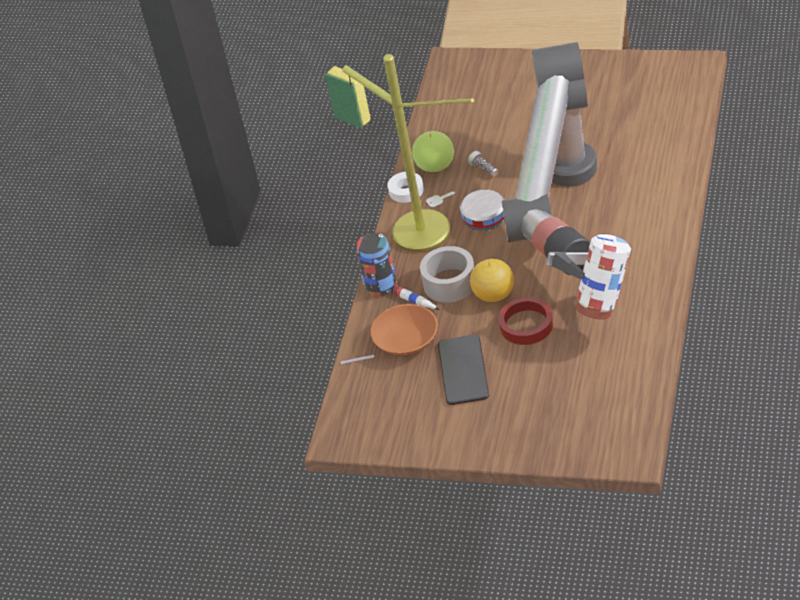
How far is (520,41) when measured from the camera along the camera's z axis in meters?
4.964

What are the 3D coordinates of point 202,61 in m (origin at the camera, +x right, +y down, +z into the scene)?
(-0.474, -0.572, 4.955)

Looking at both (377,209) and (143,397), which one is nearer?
(143,397)

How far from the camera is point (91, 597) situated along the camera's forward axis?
14.876ft

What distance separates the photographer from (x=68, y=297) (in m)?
5.239

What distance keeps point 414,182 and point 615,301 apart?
46.8 centimetres

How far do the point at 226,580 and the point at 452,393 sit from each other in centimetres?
114.3

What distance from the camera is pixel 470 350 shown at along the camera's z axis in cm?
364.0

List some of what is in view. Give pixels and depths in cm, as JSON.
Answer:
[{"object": "marker", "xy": [413, 297], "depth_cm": 374.6}, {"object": "bolt", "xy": [480, 162], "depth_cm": 397.5}]

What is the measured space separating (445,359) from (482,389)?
10.3 centimetres

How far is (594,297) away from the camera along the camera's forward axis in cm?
354.2

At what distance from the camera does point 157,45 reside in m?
4.839

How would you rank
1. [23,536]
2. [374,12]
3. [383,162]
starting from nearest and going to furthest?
1. [23,536]
2. [383,162]
3. [374,12]

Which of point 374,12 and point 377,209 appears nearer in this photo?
point 377,209

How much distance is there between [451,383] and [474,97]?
0.789m

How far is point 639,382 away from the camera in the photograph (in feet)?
11.610

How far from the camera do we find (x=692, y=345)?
4805 millimetres

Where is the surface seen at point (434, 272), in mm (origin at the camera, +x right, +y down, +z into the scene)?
(63, -51, 3796)
